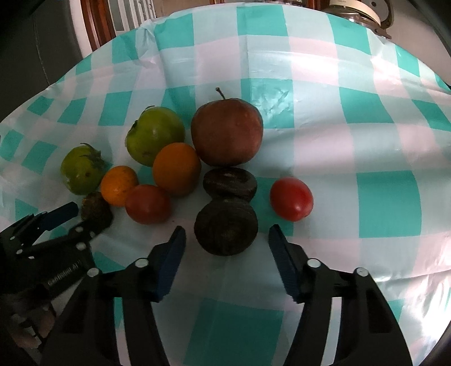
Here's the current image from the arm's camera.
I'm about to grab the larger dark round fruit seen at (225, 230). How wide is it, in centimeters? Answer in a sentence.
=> The larger dark round fruit seen at (225, 230) measures 4.0 cm across.
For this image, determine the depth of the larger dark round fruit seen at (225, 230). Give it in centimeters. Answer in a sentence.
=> Measured from the camera, the larger dark round fruit seen at (225, 230) is 10.0 cm away.
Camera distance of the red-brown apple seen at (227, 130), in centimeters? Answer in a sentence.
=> Relative to the camera, the red-brown apple seen at (227, 130) sits at a depth of 11.9 cm.
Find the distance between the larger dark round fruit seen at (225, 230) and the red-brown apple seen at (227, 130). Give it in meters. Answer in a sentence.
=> From the larger dark round fruit seen at (225, 230) to the red-brown apple seen at (227, 130) it is 0.069 m.
